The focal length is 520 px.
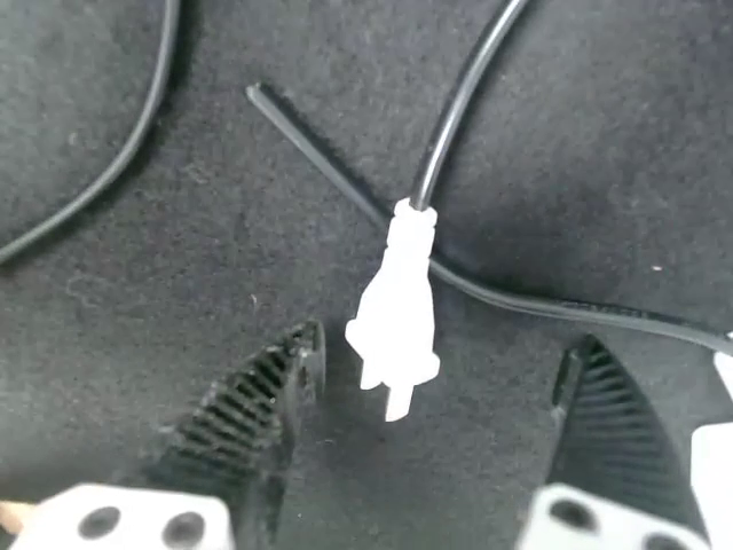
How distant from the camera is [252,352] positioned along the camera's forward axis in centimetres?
14.0

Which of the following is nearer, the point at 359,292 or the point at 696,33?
the point at 696,33

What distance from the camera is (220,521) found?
0.07 m

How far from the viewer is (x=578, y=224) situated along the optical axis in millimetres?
118

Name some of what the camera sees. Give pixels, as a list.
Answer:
- black cord [458, 102]
- thin wire [320, 156]

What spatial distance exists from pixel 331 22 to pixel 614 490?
9.4 centimetres

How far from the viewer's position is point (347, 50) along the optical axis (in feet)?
0.33

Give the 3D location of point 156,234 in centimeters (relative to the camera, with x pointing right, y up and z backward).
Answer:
(-4.8, 0.8, -12.2)

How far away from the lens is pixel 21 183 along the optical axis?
11.6cm

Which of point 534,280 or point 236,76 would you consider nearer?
point 236,76

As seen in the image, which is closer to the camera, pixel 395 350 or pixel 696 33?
pixel 696 33

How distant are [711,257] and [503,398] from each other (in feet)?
0.20

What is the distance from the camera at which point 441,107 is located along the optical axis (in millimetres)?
106

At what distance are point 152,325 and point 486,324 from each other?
8.6 cm

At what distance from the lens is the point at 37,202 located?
0.12 meters

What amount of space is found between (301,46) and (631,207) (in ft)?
0.26

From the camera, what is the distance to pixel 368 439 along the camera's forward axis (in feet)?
0.51

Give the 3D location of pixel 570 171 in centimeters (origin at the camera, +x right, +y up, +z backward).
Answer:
(4.5, 2.1, -11.2)
